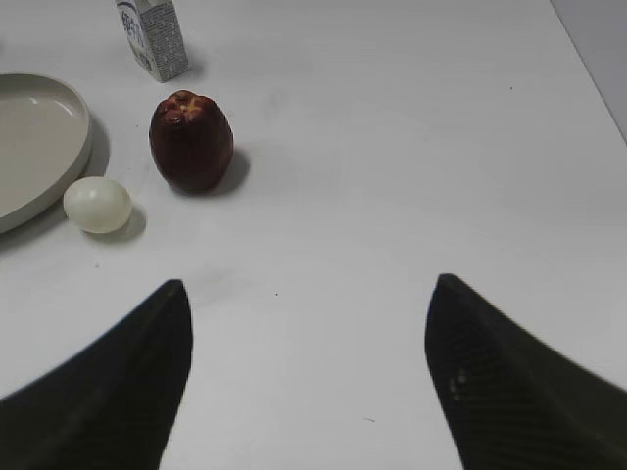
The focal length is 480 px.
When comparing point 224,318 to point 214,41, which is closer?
point 224,318

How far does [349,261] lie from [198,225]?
134 millimetres

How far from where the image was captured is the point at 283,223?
40.8 cm

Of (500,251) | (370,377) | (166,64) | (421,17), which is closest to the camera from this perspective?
(370,377)

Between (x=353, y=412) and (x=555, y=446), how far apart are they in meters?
0.268

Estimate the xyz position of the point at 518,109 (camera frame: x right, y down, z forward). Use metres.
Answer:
(0.199, -0.106, 0.474)

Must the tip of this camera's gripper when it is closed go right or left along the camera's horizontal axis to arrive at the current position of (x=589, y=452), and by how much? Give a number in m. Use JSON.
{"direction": "right", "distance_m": 0.032}

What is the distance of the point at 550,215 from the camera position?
39.7 centimetres

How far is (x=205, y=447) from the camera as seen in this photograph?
0.304m

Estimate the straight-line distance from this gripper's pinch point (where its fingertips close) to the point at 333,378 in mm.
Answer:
221

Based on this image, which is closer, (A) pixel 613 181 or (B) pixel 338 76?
(A) pixel 613 181

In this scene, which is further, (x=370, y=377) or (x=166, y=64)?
(x=166, y=64)

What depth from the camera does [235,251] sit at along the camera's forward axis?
1.291 ft

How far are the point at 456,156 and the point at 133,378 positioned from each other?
39.8 cm

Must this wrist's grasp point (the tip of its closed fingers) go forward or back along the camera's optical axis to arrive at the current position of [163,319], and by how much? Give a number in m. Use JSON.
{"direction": "back", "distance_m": 0.020}

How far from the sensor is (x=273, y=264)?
0.384 metres

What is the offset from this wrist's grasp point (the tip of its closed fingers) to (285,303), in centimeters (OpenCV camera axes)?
(-2.2, 3.9, 24.1)

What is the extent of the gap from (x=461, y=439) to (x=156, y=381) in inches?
2.53

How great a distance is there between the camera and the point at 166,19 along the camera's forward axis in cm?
47.8

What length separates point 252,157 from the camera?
45.6 centimetres

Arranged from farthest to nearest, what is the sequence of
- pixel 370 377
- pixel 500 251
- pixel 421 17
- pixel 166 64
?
pixel 421 17 > pixel 166 64 > pixel 500 251 > pixel 370 377

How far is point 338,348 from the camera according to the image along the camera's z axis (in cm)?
33.8

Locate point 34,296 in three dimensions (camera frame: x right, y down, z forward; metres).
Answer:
(-0.220, 0.062, 0.379)

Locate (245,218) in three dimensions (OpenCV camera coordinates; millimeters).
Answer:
(-60, 1, 413)

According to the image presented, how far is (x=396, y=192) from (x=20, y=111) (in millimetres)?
387

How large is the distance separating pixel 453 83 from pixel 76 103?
1.245 feet

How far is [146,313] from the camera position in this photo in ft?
0.324
